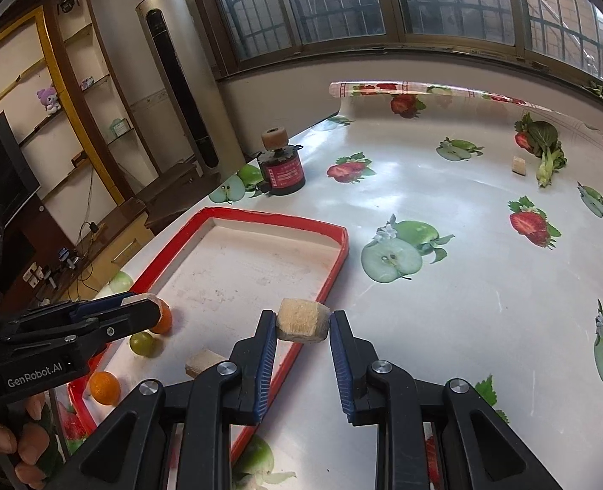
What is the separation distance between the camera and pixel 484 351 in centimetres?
15.2

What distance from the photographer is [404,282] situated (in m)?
0.218

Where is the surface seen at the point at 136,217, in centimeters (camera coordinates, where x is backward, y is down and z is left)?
(-148.0, -19.0, 108.8)

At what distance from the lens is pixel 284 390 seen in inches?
6.89

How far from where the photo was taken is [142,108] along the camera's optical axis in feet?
5.091

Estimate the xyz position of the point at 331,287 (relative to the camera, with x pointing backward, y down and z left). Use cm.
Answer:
(-23.4, 3.9, -2.7)

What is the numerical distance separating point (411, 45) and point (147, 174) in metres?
1.998

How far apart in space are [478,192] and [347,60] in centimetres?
122.8

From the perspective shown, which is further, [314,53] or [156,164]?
[156,164]

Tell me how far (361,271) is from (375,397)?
174mm

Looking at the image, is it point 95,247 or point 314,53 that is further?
point 95,247

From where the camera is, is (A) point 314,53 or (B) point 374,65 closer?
(B) point 374,65

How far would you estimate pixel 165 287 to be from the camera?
283 mm

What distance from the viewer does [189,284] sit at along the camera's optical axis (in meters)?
0.276

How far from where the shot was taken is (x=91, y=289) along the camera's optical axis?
1.259m

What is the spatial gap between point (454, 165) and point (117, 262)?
1.833 meters

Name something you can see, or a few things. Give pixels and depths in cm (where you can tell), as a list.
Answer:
- leafy vegetable [547, 146]
- green fruit [142, 343]: 20.7 cm
- small chunk [518, 166]: 27.6 cm
- black-and-red can [284, 167]: 33.7 cm

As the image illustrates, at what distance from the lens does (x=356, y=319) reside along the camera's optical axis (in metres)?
0.205
